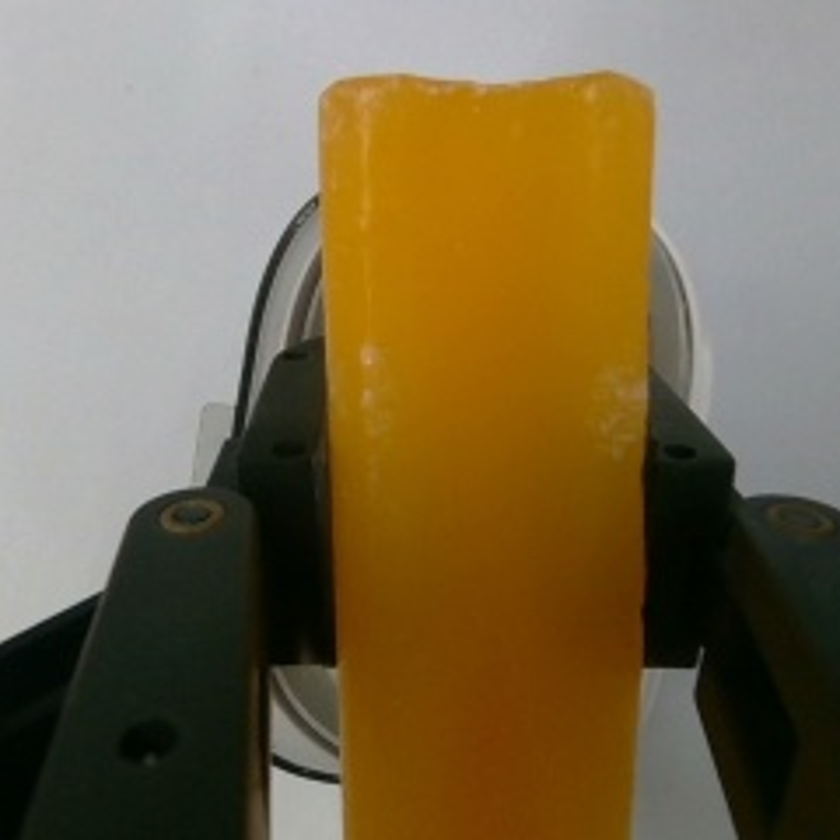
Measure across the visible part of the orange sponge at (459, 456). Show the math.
True size ≈ 3.2 cm
Edge pixels: (330, 456), (642, 456)
Size in pixels = 642 - 330 = 312 px
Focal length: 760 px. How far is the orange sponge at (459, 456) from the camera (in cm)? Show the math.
Distance from the camera = focal length * true size / size in pixels = 760 * 3.2 / 312 = 7.8 cm
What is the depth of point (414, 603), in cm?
7.8
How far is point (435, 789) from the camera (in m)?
0.081
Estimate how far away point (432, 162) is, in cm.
7.4
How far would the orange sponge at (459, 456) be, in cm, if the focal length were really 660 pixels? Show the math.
Distance from the camera = focal length * true size / size in pixels = 660 * 3.2 / 312 = 6.8 cm
